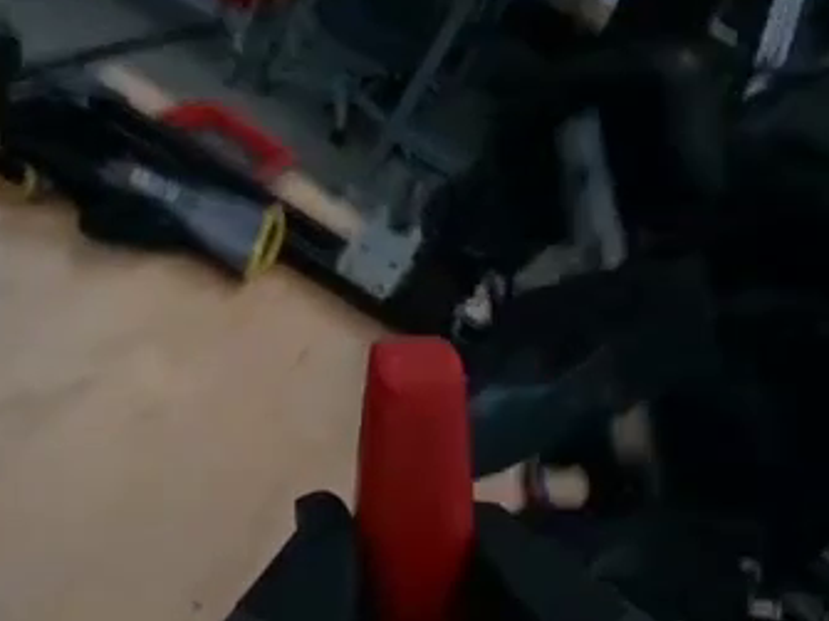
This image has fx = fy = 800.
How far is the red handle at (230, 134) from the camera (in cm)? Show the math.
Actual span ≈ 12.1 cm
Edge pixels: (179, 104), (287, 169)
Span in the image = sqrt((287 - 179)^2 + (169 - 104)^2) = 126 px
Depth = focal length * actual span / span in the image = 800 * 12.1 / 126 = 76.8 cm
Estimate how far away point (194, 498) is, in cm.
42.2
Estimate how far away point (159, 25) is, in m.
3.301
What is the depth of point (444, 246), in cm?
64.8
